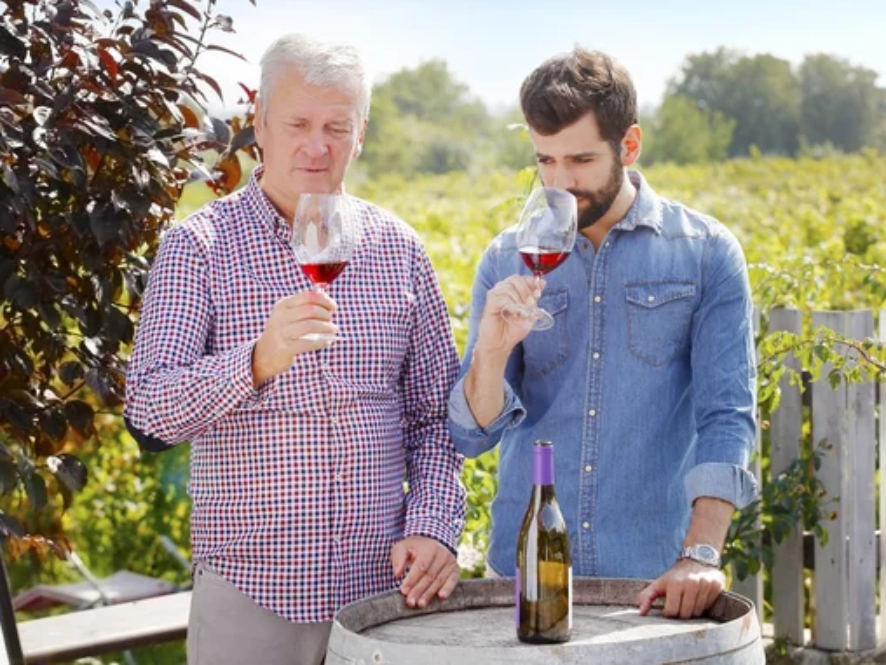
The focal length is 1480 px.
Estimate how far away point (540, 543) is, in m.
2.391
